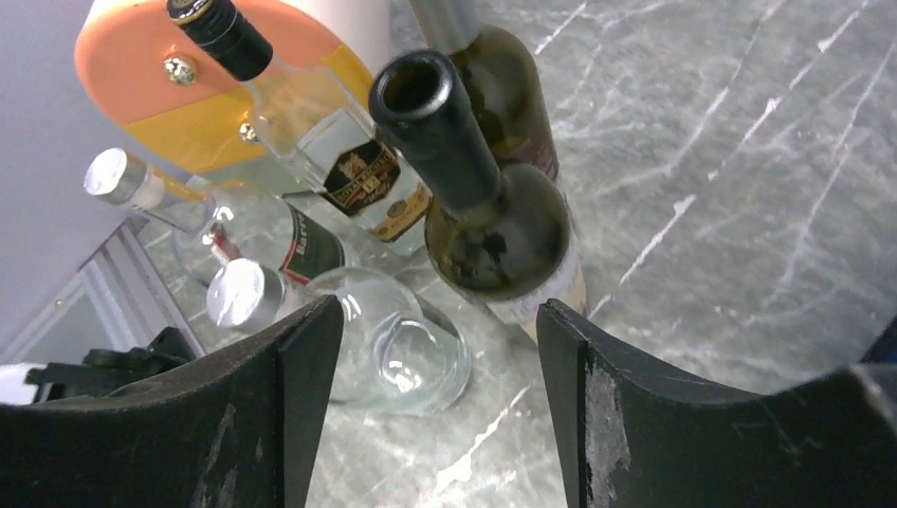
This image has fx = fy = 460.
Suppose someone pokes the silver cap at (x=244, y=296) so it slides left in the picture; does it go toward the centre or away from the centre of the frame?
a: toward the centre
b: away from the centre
b
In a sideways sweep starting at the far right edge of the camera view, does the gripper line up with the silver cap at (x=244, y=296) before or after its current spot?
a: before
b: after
b
